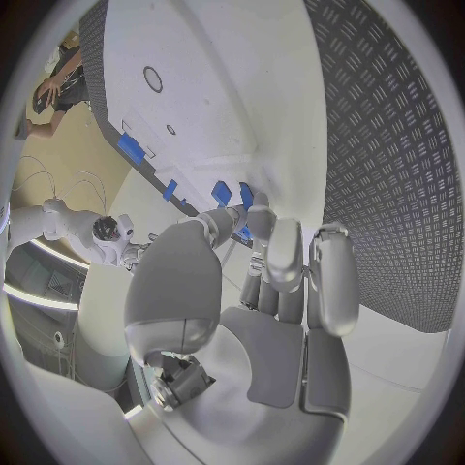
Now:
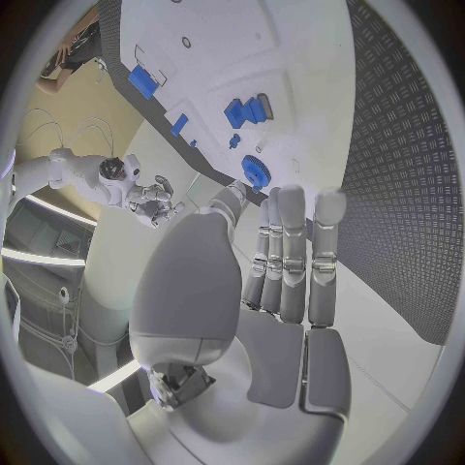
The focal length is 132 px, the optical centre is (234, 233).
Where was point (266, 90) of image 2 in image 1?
[247, 180]
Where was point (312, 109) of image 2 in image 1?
[287, 191]
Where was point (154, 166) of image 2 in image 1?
[145, 210]
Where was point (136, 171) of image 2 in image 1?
[129, 232]
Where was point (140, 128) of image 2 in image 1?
[130, 173]
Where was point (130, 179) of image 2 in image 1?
[124, 239]
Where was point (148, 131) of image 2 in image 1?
[138, 176]
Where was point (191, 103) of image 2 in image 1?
[179, 171]
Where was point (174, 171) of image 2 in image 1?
[165, 215]
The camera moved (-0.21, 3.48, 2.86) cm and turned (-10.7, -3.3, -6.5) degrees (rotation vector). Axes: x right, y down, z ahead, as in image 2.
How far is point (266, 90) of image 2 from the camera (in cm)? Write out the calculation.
In image 1: (247, 180)
Lens distortion: too large to triangulate
Depth by eye ≈ 8.4 cm
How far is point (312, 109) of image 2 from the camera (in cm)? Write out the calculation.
In image 1: (287, 191)
Lens distortion: too large to triangulate
Depth by eye ≈ 8.0 cm
